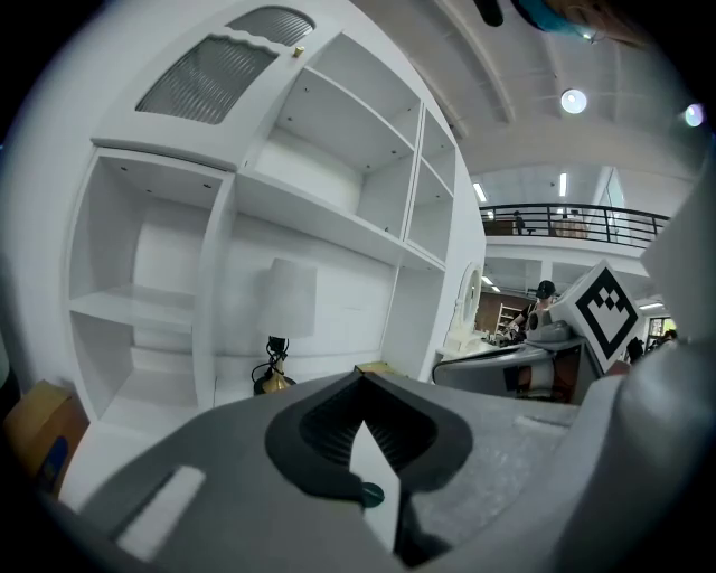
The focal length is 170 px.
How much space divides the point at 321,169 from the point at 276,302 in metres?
0.472

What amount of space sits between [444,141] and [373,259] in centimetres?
66.2

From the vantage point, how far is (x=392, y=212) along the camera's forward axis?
0.470 meters

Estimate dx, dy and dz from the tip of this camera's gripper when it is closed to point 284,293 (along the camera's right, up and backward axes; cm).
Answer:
(-17.2, 4.4, -24.2)

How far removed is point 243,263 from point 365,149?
0.525 meters

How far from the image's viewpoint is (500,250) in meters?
2.964

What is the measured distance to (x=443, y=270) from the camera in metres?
0.609

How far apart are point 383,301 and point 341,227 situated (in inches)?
18.56

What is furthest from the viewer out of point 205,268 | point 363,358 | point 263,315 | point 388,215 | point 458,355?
point 458,355

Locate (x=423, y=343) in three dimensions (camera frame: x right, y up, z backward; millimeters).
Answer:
(259, -218, -646)

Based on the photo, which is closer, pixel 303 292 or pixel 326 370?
pixel 303 292

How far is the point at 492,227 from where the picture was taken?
3330 mm

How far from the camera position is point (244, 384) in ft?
1.326

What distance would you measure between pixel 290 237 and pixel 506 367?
22.12 inches

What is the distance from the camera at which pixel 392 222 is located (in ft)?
1.529

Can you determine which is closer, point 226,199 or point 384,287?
point 226,199

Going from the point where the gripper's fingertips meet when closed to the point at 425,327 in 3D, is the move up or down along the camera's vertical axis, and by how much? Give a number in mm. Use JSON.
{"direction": "down", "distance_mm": 100}

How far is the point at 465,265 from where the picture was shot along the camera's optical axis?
1428 mm

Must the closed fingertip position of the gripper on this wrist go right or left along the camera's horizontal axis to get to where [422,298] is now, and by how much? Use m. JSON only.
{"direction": "right", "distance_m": 0.254}

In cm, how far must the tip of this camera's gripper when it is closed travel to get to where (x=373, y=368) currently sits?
66.1

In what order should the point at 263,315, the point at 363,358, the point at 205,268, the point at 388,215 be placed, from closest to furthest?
the point at 205,268, the point at 263,315, the point at 388,215, the point at 363,358

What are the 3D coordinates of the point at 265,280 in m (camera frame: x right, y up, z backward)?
(-0.283, 0.028, -0.471)

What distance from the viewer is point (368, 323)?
75.1 cm

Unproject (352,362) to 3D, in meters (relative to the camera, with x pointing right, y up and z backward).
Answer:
(-0.029, -0.316, -0.700)

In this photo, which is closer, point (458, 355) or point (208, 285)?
point (208, 285)

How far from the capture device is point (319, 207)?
0.978 feet

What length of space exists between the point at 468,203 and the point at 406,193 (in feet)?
4.514
